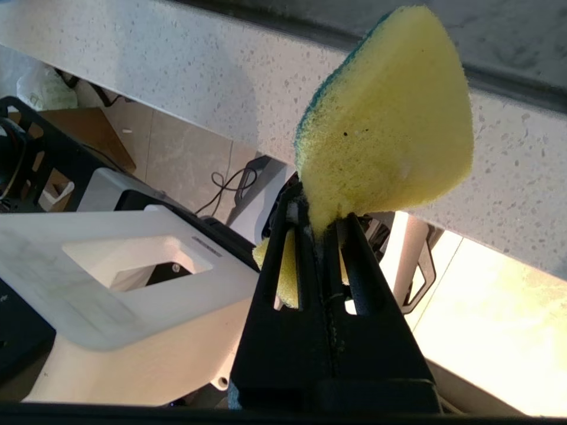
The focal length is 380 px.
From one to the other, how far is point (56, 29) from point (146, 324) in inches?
14.81

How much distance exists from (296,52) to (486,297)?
108.2cm

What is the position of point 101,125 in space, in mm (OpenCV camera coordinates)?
(-787, -376, 1621)

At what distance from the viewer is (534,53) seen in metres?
0.409

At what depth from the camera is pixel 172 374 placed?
27.1 cm

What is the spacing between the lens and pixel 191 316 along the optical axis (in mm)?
274

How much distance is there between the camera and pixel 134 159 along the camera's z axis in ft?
5.420

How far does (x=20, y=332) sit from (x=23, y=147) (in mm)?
405

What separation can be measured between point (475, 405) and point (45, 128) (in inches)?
54.11

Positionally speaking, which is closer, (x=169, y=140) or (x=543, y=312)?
(x=543, y=312)

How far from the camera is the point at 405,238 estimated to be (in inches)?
37.60

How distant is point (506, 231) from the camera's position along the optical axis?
276mm

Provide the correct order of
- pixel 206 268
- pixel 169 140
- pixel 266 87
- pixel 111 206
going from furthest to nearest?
pixel 169 140 → pixel 111 206 → pixel 206 268 → pixel 266 87

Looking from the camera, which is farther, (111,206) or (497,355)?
(497,355)

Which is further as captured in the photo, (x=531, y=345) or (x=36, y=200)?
(x=531, y=345)

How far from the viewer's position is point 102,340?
7.99 inches

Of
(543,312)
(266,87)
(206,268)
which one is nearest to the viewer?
(266,87)

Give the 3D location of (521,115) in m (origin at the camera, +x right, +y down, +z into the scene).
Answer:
(0.158, -0.065, 0.255)

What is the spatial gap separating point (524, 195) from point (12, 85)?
89.77 inches

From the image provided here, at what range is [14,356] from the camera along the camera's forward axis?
0.592 feet

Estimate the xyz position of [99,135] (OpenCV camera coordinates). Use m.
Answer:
(-0.781, -0.327, 1.593)

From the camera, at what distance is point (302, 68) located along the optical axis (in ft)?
1.014

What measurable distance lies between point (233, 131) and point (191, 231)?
139 mm
